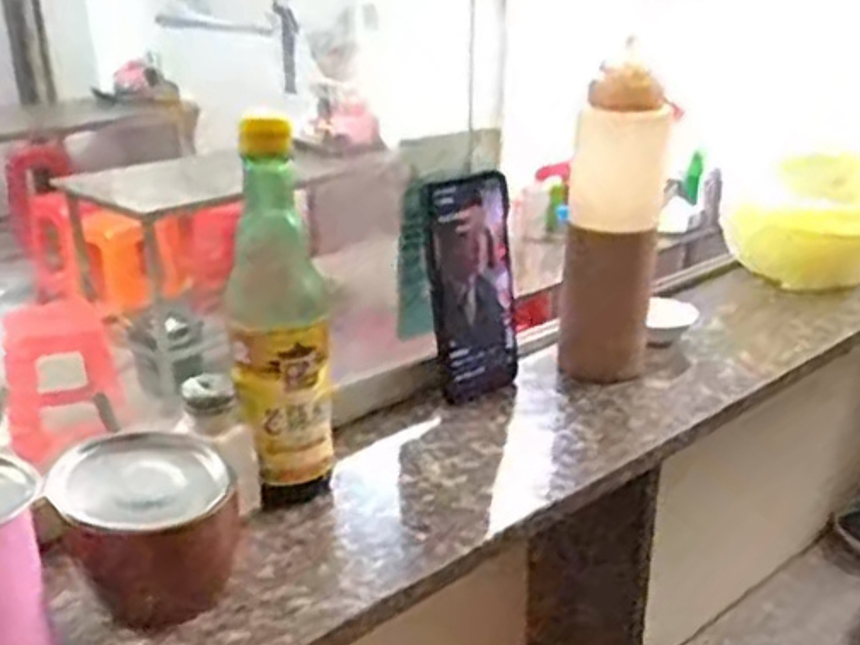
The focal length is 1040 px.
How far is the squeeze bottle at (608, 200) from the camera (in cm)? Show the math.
Opposite edges: (634, 58), (591, 383)
Actual size parallel to the image plane: about 25.1 cm
Size in pixels = sqrt((634 - 591)^2 + (383 - 58)^2) = 328 px
Distance from the camera = focal length * actual size / size in pixels = 1040 * 25.1 / 328 = 79.6 cm
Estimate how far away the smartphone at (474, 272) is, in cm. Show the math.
Opposite edges: (463, 176), (476, 399)
Actual size parallel to the image plane: about 16.9 cm
Size in pixels = sqrt((476 - 463)^2 + (399 - 176)^2) = 223 px
Distance from the camera = focal length * actual size / size in pixels = 1040 * 16.9 / 223 = 78.8 cm
